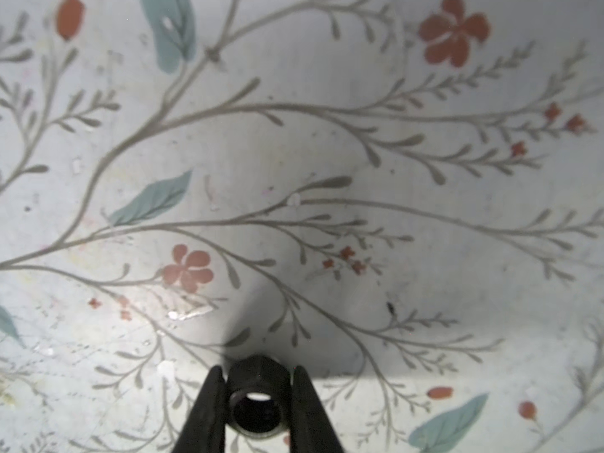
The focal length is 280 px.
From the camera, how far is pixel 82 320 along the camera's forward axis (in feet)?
0.28

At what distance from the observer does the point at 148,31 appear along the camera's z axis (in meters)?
0.06

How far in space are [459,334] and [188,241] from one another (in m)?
0.09

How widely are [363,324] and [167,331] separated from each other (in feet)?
0.21

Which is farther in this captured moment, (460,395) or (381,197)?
(460,395)

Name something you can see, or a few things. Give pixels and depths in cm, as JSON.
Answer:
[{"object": "floral table", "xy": [306, 149], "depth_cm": 7.7}, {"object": "black nut", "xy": [257, 401], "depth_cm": 9.2}]

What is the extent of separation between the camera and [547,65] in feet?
0.25

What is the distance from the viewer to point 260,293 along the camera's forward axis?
8.9cm

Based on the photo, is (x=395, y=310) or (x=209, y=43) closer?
(x=209, y=43)

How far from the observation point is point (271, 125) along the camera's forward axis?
0.07 m

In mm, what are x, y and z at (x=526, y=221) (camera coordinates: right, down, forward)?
(61, -1, 89)

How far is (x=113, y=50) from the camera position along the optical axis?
6.4 centimetres

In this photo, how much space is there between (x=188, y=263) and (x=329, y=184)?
1.90 inches

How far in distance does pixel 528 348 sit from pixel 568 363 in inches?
0.56

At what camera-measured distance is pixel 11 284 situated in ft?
0.26

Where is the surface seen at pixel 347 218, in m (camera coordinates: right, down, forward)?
(0.012, -0.002, 0.084)

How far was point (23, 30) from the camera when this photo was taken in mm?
60
